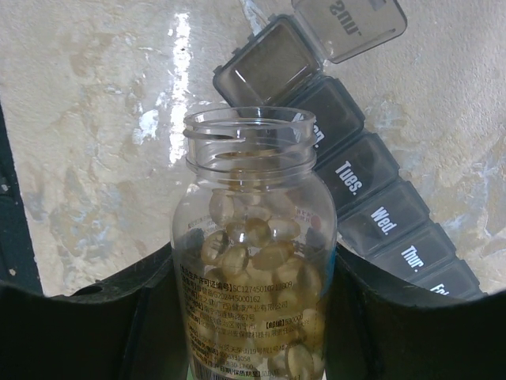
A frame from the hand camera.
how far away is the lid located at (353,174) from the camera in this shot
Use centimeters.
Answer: Its depth is about 13.6 cm.
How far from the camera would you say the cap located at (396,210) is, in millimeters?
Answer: Around 144 mm.
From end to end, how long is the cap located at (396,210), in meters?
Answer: Estimated 0.040 m.
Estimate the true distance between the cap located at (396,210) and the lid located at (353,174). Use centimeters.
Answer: The distance is about 2.8 cm.
